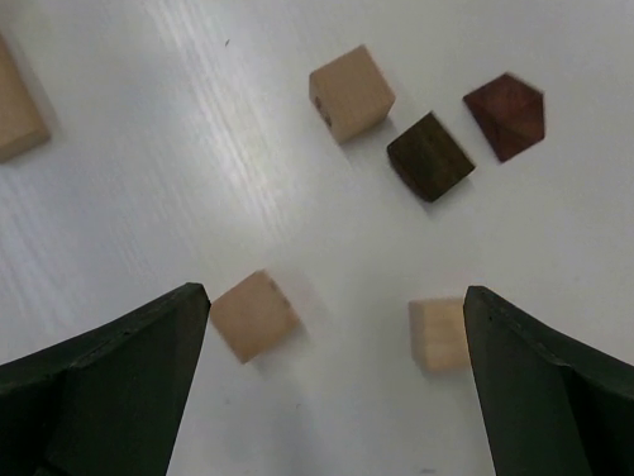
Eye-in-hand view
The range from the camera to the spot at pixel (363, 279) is 25.1 cm.
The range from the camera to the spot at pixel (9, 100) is 23.9 cm.
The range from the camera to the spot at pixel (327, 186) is 25.3 cm.
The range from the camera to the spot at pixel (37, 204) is 25.1 cm.
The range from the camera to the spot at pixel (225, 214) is 25.2 cm.
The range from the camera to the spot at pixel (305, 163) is 25.3 cm.
